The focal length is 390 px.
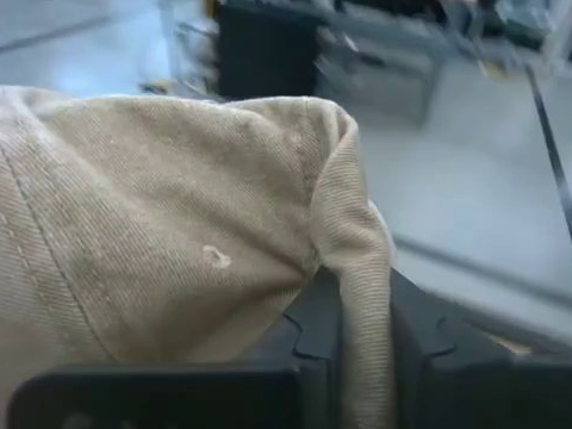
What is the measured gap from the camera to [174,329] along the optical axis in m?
0.12

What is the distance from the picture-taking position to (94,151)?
0.13 meters

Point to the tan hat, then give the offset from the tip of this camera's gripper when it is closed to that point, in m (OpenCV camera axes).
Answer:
[359, 280], offset (-0.002, -0.003, -0.018)

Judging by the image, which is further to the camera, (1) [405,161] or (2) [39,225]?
(1) [405,161]

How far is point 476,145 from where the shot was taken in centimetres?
249.5

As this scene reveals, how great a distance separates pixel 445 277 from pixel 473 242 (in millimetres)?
318

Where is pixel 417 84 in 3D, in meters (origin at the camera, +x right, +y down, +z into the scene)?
(0.896, -0.888, 2.553)

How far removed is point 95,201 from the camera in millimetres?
122

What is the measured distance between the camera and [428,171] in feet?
7.21

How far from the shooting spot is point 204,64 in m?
2.91

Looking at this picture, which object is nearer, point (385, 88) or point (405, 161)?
point (405, 161)

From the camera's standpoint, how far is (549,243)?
1848mm

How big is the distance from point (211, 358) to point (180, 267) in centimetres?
3.1

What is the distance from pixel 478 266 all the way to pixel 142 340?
181.9 centimetres

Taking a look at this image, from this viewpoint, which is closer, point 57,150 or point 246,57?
point 57,150

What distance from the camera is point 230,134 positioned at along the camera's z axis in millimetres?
129

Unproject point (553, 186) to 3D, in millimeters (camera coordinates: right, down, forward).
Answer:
(1659, -175, 2249)

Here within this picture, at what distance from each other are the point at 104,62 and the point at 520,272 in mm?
2961
